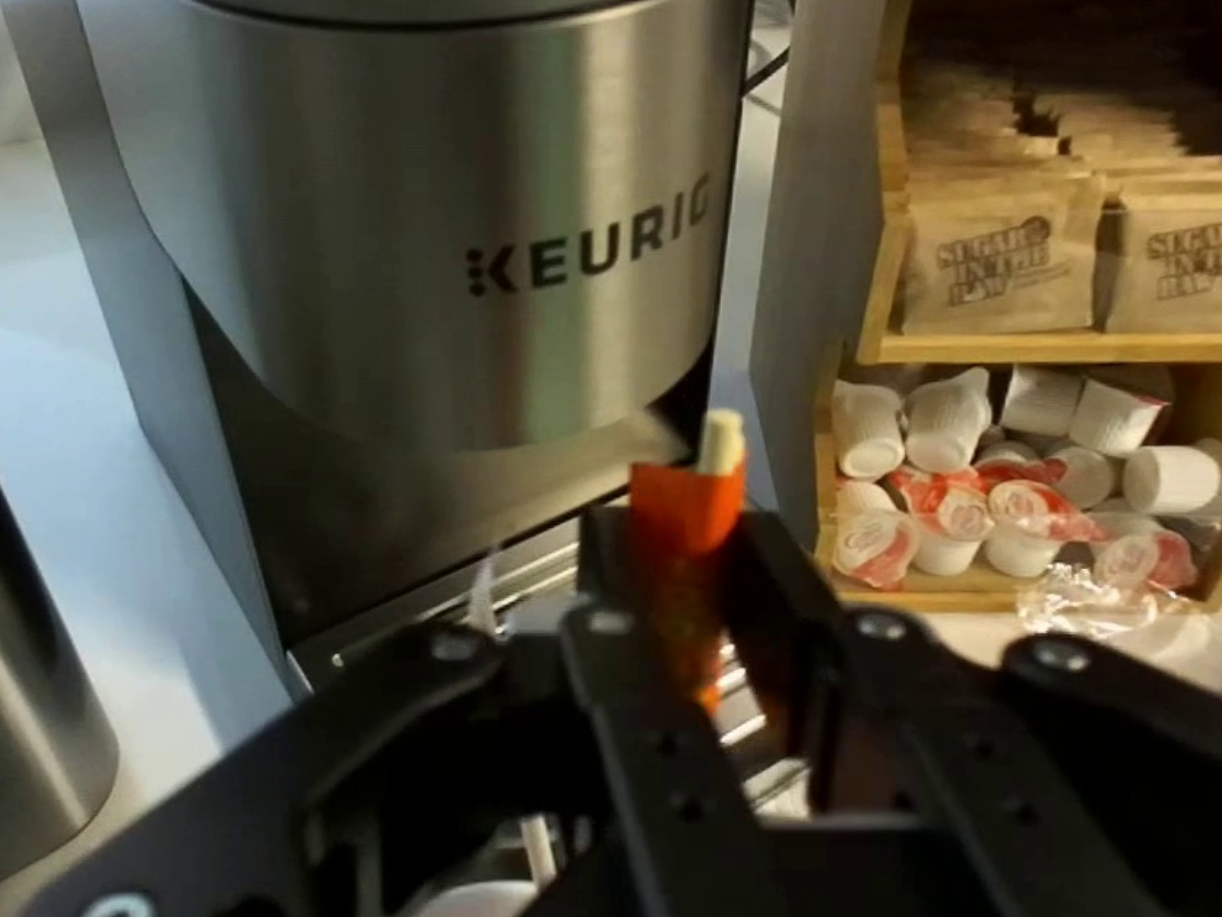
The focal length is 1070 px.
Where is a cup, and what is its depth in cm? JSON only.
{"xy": [867, 404], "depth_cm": 46.0}
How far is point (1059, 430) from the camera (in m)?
0.471
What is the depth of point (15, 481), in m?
0.553
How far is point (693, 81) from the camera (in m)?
0.198
